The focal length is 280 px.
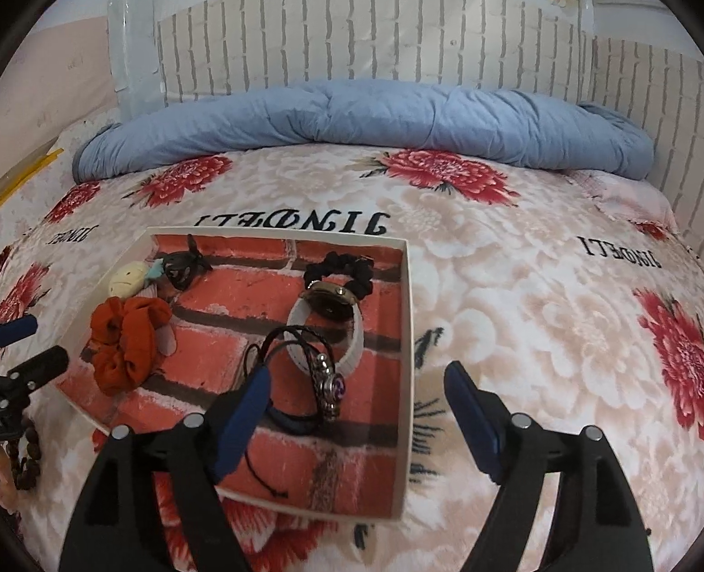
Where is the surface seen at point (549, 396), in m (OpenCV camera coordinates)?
(0.158, 0.088, 0.168)

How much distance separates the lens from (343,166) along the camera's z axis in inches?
19.49

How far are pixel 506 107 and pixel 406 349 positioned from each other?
70.4 centimetres

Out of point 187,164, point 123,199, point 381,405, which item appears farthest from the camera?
point 187,164

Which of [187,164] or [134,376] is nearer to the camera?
[134,376]

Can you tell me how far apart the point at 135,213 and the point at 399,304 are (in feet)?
1.684

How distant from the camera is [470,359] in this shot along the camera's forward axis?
0.205m

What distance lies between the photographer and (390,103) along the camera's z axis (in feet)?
1.815

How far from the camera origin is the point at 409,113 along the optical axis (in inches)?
21.30

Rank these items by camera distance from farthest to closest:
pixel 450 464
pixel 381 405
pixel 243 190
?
pixel 243 190, pixel 381 405, pixel 450 464

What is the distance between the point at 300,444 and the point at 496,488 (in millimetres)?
136

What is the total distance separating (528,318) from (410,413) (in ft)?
0.528

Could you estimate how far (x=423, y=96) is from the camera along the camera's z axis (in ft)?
1.848

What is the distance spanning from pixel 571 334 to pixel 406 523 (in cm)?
22.4

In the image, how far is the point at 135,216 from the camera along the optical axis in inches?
15.55

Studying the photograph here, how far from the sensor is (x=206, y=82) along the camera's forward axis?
2.593 feet

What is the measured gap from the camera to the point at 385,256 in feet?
0.918

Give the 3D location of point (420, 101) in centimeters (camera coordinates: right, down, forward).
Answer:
(16.5, -44.6, 55.2)

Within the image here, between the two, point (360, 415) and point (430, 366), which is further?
point (430, 366)

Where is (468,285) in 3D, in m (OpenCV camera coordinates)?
(0.116, 0.000, 0.261)

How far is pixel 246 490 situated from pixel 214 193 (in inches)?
17.89

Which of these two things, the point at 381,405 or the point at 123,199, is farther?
the point at 123,199

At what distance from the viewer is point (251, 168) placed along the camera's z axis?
19.97 inches
